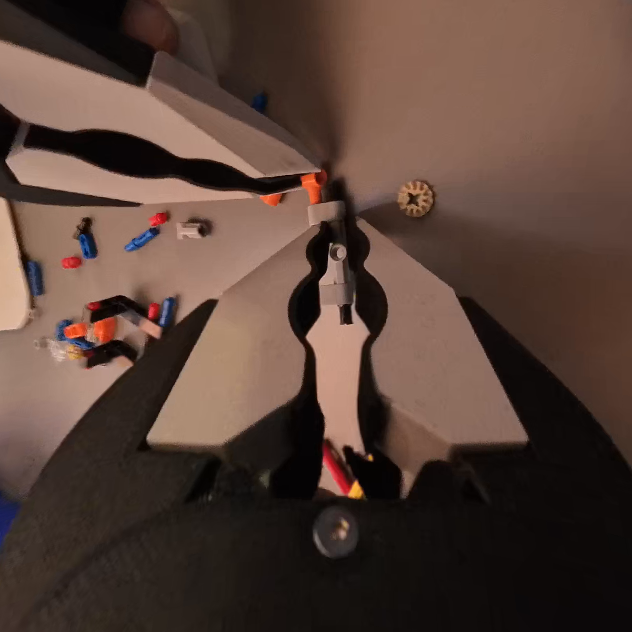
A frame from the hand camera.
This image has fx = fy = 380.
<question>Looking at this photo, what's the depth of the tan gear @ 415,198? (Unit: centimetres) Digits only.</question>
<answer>13.2</answer>
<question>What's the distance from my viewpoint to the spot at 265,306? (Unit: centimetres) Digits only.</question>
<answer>9.4</answer>
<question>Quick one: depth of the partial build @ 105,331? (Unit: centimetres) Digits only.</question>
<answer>24.2</answer>
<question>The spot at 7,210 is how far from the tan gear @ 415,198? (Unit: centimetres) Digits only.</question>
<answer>28.7</answer>
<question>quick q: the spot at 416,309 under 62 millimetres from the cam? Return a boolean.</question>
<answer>False</answer>
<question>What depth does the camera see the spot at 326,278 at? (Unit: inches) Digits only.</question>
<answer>6.1</answer>
